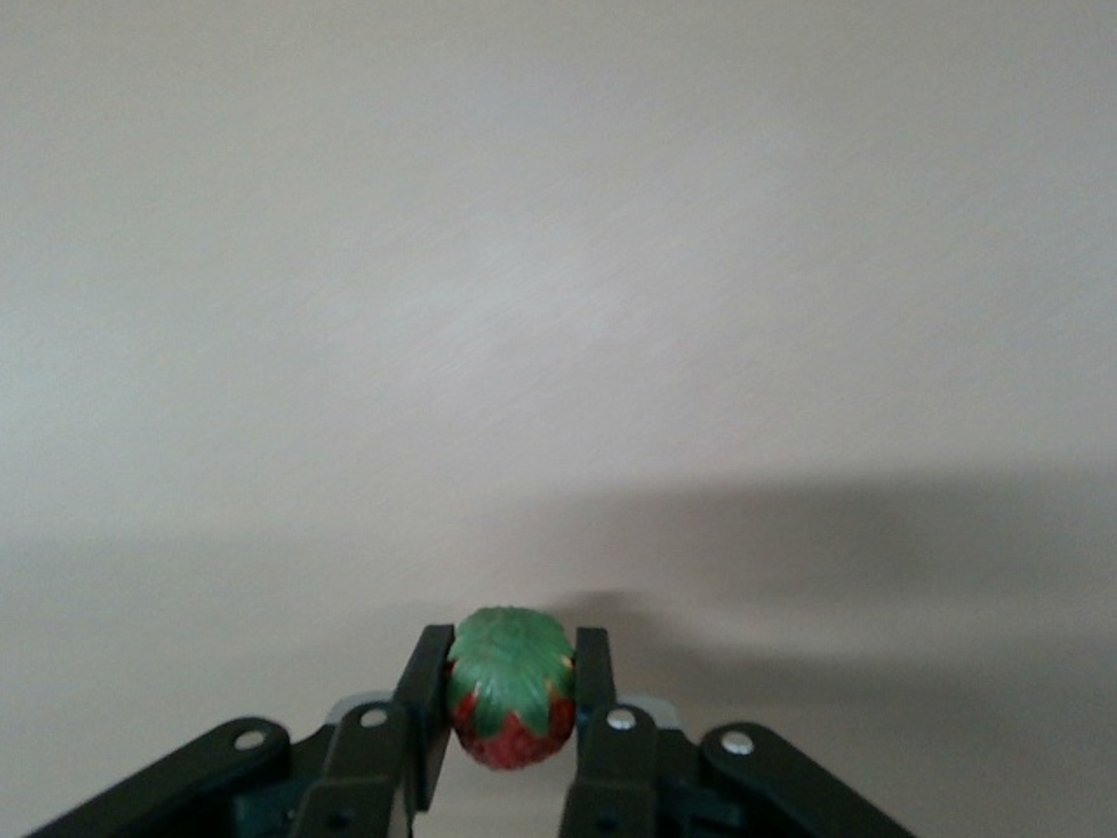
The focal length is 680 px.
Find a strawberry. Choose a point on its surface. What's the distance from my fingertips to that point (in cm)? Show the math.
Where the fingertips would meet: at (518, 667), depth ~ 16.4 cm
Strawberry: at (510, 690), depth ~ 13.4 cm
Forward = object depth - fingertip depth = 13.4 - 16.4 = -3.0 cm
Right of the fingertips ~ 0.0 cm
Down from the fingertips ~ -0.6 cm
Total distance = sqrt(forward**2 + right**2 + down**2) = sqrt((-3.0)**2 + 0.0**2 + (-0.6)**2) = 3.1 cm
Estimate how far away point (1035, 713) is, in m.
0.169
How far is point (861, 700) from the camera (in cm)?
17.6
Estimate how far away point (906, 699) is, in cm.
17.3
